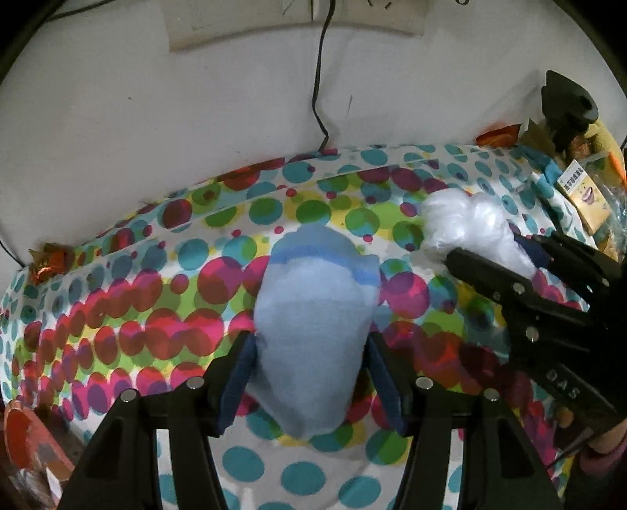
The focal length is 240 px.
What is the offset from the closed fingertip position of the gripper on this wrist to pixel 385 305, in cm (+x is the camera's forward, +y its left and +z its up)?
(0.7, -4.5, 1.4)

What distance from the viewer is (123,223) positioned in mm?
166

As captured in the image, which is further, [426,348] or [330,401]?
[426,348]

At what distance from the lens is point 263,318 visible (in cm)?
10.7

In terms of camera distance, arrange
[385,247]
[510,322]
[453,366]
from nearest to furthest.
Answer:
[510,322]
[453,366]
[385,247]

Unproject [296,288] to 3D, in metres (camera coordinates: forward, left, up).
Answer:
(0.104, 0.005, -0.008)

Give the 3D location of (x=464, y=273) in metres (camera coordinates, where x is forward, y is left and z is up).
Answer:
(0.113, -0.086, -0.001)

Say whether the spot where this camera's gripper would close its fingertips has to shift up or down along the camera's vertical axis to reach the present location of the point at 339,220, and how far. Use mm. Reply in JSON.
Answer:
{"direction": "up", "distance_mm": 69}

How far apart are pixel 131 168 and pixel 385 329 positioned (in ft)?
0.700

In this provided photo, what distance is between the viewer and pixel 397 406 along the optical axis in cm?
6.8

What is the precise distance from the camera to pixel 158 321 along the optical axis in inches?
5.22

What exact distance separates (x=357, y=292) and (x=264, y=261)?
0.068 meters

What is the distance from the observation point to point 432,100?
157 millimetres

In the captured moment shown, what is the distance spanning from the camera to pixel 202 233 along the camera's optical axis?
0.521 feet

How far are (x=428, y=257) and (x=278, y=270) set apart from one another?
0.098 metres

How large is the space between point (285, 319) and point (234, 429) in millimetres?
74

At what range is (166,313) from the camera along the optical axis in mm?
135

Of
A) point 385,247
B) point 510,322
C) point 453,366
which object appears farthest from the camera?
point 385,247

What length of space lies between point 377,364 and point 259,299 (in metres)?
0.062

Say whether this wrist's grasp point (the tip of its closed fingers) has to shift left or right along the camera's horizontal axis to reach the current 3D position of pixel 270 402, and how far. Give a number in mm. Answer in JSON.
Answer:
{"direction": "left", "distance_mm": 18}

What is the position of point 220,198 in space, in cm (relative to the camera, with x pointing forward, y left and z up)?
(17.0, 6.8, 5.5)

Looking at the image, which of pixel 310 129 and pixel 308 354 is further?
pixel 310 129

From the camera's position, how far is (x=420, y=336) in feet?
0.422

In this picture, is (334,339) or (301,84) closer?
(334,339)

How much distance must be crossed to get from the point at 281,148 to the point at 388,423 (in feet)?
0.681

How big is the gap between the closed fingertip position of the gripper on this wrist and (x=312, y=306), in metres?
0.035

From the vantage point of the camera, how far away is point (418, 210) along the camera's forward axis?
0.166m
